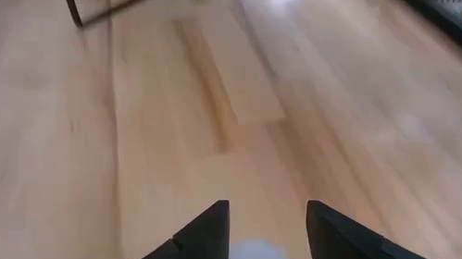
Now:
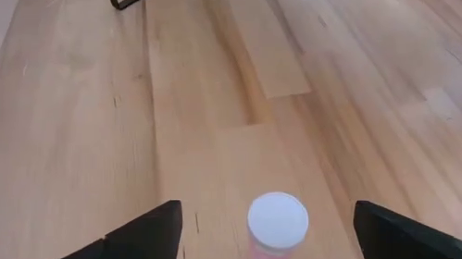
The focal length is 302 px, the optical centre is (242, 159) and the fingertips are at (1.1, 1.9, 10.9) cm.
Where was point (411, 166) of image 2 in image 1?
[391, 197]
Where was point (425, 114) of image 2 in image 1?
[399, 140]
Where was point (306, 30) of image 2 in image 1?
[280, 55]
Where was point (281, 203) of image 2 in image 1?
[259, 250]
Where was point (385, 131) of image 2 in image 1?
[362, 159]
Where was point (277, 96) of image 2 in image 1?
[250, 123]
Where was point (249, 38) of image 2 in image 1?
[222, 62]
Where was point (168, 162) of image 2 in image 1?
[130, 195]
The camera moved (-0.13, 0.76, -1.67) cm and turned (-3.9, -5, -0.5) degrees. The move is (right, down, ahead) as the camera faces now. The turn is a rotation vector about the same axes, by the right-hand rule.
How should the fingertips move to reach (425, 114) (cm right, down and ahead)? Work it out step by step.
Match in image 1: (399, 140)
Lens distortion: small
With the camera's turn undone = (399, 140) rotated by (3.9, 5, 0.5) degrees = (436, 119)
Parallax in x = 436 - 425 = 11 px
Pixels from centre = 436 - 242 = 194 px
Depth = (focal length * move right - pixels from centre * move ahead) / parallax = (302 * (-0.13) - 194 * (-1.67)) / 11 = (-39.26 - (-323.98)) / 11 = 284.72 / 11 = 25.9 cm
Right of the camera = (x - centre x) * depth / focal length = (425 - 242) * 25.9 / 302 = 15.7 cm
Down from the camera = (y - centre y) * depth / focal length = (114 - 159) * 25.9 / 302 = -3.9 cm
From the fingertips = (right, down, depth) - fingertips = (15.7, -3.9, 25.9) - (1.1, 1.9, 10.9) = (14.6, -5.8, 15.0) cm
Would the fingertips close on that exact spot? no
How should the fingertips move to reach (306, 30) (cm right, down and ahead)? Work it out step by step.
Match in image 1: (280, 55)
Lens distortion: small
With the camera's turn undone = (280, 55) rotated by (3.9, 5, 0.5) degrees = (310, 30)
Parallax in x = 310 - 306 = 4 px, too small to triangulate
Depth: about 31.3 cm
Right of the camera = (x - centre x) * depth / focal length = (306 - 242) * 31.3 / 302 = 6.6 cm
Down from the camera = (y - centre y) * depth / focal length = (30 - 159) * 31.3 / 302 = -13.4 cm
From the fingertips = (right, down, depth) - fingertips = (6.6, -13.4, 31.3) - (1.1, 1.9, 10.9) = (5.5, -15.3, 20.4) cm
Would the fingertips close on that exact spot? no
